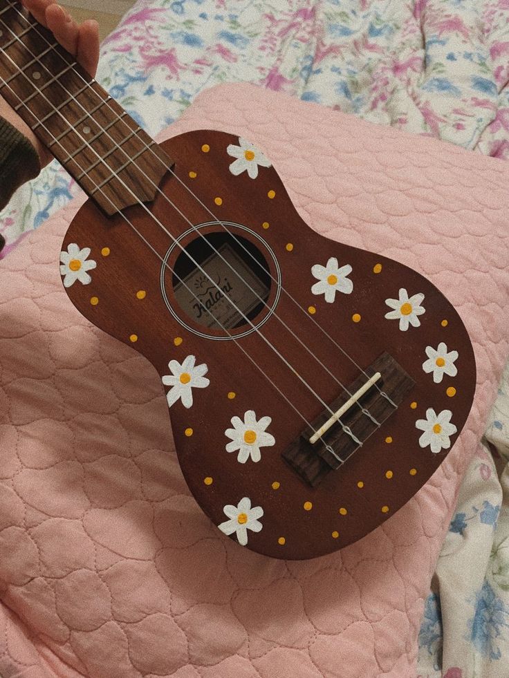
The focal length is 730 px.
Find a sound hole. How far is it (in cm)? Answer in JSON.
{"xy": [221, 280], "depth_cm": 40.0}
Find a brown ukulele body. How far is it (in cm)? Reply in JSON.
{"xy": [263, 338], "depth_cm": 38.3}
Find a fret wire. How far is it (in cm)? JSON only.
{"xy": [122, 168], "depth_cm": 38.8}
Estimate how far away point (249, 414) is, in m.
0.372
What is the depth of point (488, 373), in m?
0.467
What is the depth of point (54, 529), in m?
0.399
